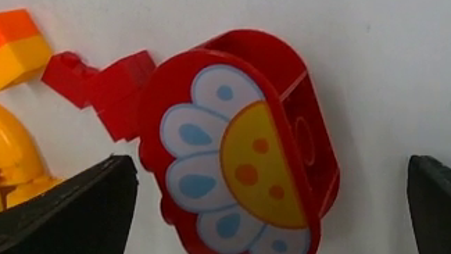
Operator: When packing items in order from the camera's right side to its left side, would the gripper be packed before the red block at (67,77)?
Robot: yes
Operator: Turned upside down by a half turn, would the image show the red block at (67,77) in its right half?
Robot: yes
